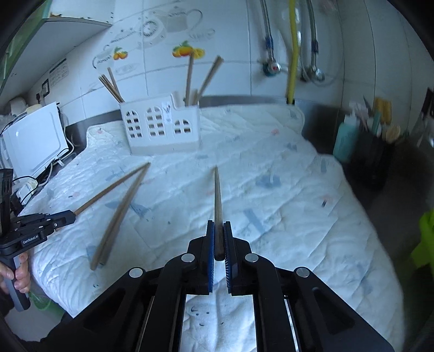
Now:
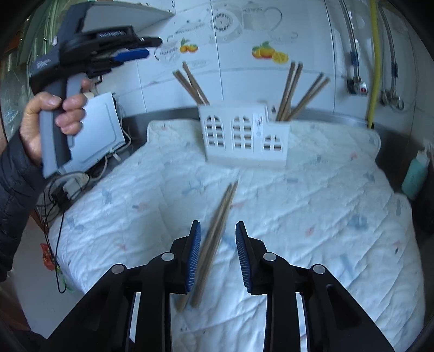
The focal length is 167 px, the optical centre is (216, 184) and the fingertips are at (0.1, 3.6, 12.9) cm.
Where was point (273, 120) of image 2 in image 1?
[182, 106]
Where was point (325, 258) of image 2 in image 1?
[226, 214]
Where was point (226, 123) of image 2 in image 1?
[141, 115]
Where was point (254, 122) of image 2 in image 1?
[163, 110]
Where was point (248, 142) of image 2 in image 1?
[161, 129]
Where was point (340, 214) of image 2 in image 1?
[248, 177]
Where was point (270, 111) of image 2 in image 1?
[181, 99]
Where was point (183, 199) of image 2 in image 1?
[106, 184]
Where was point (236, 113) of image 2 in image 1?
[148, 105]
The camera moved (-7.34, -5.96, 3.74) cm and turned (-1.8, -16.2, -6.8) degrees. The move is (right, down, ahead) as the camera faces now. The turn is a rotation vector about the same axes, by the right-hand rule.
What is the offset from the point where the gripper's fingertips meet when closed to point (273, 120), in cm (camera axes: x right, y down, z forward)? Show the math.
In image 1: (182, 106)
Lens distortion: too large to triangulate
Estimated depth ≈ 29.0 cm
Right of the camera ≈ 10.9 cm
Down from the camera ≈ -12.3 cm
From the fingertips = (right, down, depth) - fingertips = (10.9, -12.3, 29.0) - (0.1, 3.6, 12.9) = (10.8, -15.9, 16.1) cm
Between the fingers? no
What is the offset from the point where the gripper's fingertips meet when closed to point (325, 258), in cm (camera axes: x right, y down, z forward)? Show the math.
In image 1: (226, 214)
Lens distortion: too large to triangulate
Estimated depth ≈ 16.7 cm
Right of the camera ≈ 14.3 cm
Down from the camera ≈ 9.7 cm
From the fingertips = (right, down, depth) - fingertips = (14.3, 9.7, 16.7) - (0.1, 3.6, 12.9) = (14.2, 6.1, 3.8) cm
Between the fingers? no
